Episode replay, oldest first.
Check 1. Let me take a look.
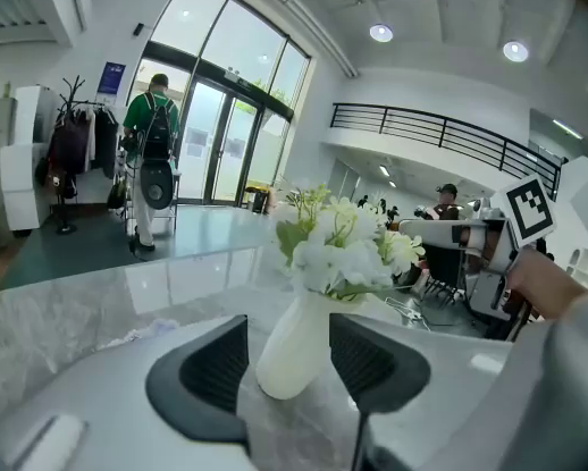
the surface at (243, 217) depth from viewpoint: 3.34 m
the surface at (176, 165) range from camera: 2.54 m
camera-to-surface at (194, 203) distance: 3.08 m
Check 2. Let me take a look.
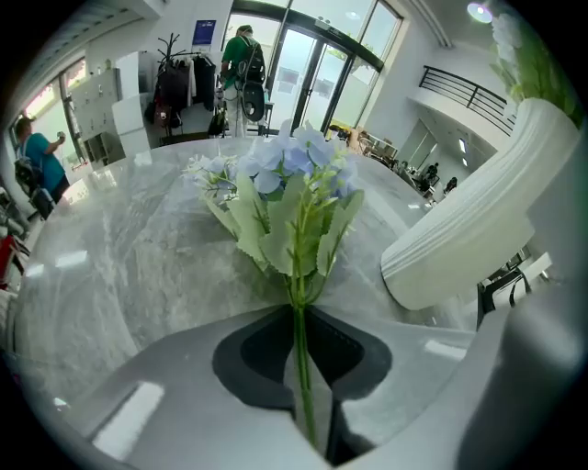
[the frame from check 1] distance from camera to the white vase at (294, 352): 0.19 m
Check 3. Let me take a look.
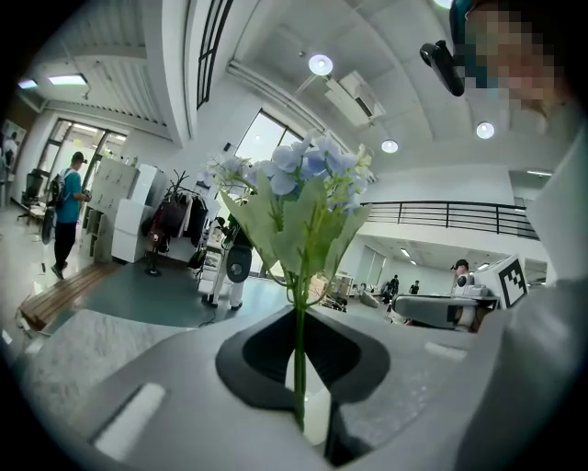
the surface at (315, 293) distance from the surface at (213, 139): 4.48 m
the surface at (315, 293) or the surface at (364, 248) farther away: the surface at (364, 248)
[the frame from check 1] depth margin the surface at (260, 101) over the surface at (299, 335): 2.85 m
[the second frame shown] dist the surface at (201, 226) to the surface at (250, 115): 1.69 m
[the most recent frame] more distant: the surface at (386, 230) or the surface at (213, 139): the surface at (386, 230)
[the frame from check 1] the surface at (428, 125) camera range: 3.00 m
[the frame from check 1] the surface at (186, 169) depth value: 2.71 m
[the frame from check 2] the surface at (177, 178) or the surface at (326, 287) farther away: the surface at (177, 178)
